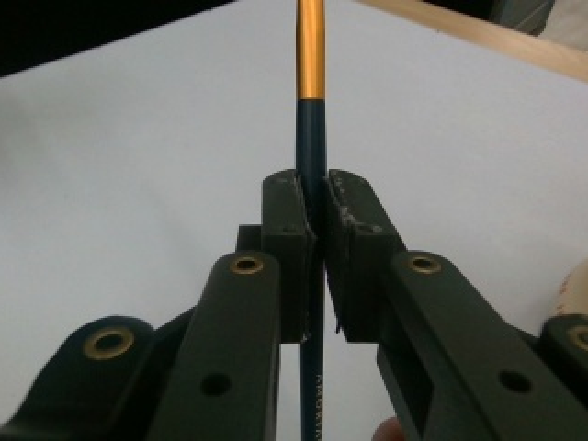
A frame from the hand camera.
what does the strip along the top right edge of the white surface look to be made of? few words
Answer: Light-coloured wood
Which would the camera see as farther away: the thin pencil near <311, 118> or the spot at <272, 30>?
Answer: The spot at <272, 30>.
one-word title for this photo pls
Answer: Grip
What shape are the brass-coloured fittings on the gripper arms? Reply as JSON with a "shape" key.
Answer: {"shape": "ring"}
camera-to-spot at <331, 48> minus camera-to-spot at <157, 280> (cm)? Round it. Write numbers in words.
Answer: Sixteen centimetres.
